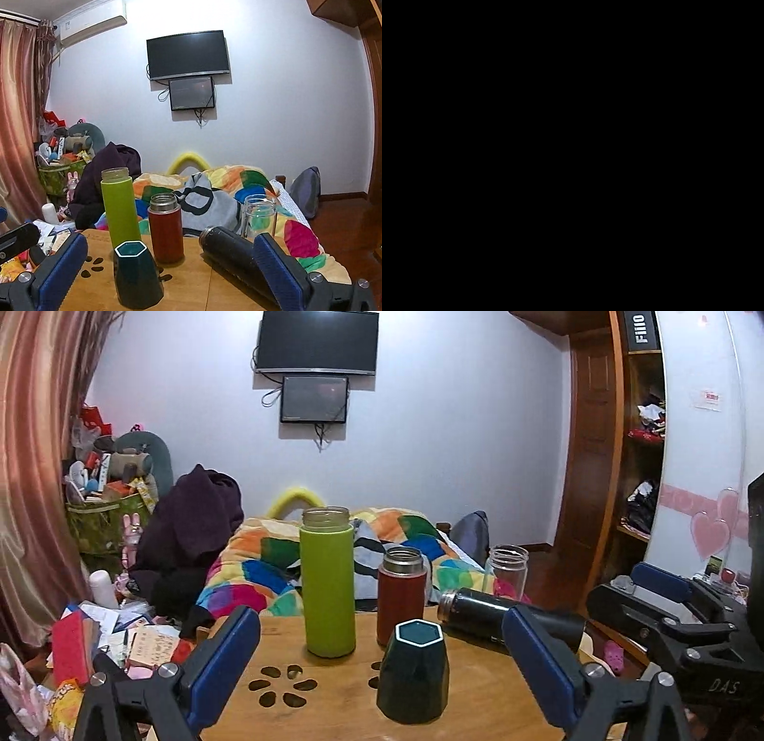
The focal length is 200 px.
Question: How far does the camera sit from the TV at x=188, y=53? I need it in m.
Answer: ~1.69m.

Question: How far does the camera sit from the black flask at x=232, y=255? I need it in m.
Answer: ~0.28m.

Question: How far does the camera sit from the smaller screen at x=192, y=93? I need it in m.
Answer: ~1.75m.

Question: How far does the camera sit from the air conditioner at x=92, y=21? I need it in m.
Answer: ~1.61m.

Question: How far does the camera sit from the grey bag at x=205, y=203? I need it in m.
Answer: ~0.66m.

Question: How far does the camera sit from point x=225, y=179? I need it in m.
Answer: ~1.04m.

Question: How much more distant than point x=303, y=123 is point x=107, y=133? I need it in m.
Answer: ~0.26m.

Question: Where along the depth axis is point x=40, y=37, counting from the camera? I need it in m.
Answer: ~1.55m.

